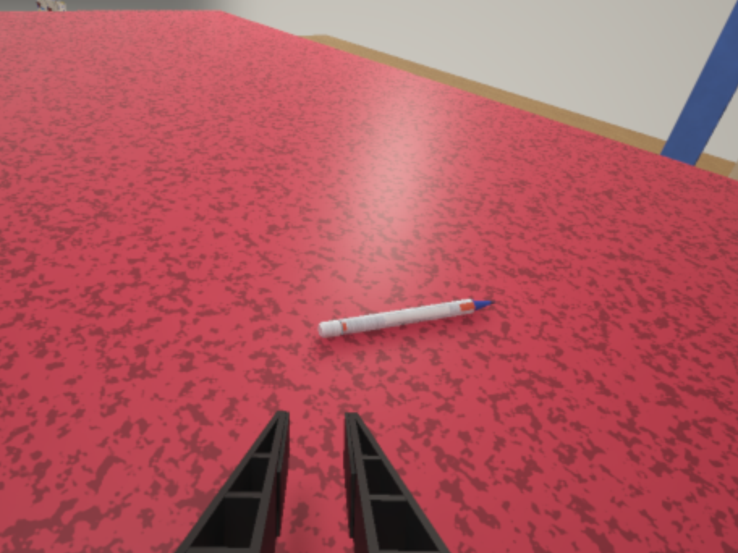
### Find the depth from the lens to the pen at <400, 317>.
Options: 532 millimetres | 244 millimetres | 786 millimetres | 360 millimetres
244 millimetres

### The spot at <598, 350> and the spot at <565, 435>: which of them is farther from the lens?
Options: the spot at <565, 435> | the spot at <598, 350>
the spot at <598, 350>

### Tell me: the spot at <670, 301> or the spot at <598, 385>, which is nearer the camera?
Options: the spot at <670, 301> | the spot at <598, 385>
the spot at <598, 385>

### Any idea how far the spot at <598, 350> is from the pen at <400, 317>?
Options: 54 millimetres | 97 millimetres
97 millimetres

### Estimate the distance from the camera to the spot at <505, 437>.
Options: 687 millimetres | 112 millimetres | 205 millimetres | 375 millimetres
205 millimetres

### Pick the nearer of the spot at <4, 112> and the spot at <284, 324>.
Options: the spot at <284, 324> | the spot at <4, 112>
the spot at <284, 324>

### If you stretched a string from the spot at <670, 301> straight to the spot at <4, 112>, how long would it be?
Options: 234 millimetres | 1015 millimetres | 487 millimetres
487 millimetres

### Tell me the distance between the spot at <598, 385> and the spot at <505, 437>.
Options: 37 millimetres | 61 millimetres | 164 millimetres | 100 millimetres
61 millimetres

